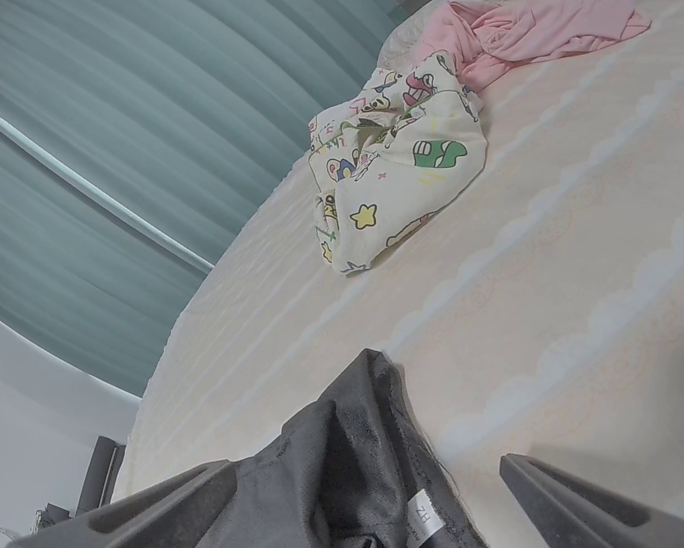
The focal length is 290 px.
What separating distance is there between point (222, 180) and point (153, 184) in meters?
0.392

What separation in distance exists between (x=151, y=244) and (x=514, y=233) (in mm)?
1882

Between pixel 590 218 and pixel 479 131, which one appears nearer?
pixel 590 218

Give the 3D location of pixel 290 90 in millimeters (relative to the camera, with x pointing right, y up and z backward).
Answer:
(-252, 893, -1307)

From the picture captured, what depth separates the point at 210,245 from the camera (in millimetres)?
1623

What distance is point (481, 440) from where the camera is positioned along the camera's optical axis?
0.342ft

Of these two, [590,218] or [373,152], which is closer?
[590,218]

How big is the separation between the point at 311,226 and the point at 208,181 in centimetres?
126.9

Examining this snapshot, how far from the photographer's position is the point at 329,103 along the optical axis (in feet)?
4.454

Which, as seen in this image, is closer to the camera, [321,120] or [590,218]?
[590,218]

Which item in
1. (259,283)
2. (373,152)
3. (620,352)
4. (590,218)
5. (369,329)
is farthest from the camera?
(259,283)

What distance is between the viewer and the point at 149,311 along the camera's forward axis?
178.1 centimetres

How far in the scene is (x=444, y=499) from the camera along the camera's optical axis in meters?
0.097

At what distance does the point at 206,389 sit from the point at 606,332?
0.492m

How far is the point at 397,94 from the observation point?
0.891 ft

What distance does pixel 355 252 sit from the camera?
23.5cm

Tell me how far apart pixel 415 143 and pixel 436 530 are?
0.266 m

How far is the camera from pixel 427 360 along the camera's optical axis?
0.152 m

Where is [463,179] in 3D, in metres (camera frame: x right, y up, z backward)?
(0.094, 0.077, -0.216)

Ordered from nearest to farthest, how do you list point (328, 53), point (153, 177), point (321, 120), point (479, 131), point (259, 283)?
point (479, 131) → point (321, 120) → point (259, 283) → point (328, 53) → point (153, 177)

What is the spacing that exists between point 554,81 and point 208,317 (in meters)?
0.820

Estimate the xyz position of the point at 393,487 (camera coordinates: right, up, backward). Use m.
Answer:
(0.024, -0.100, -0.113)

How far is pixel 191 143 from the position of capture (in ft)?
4.431
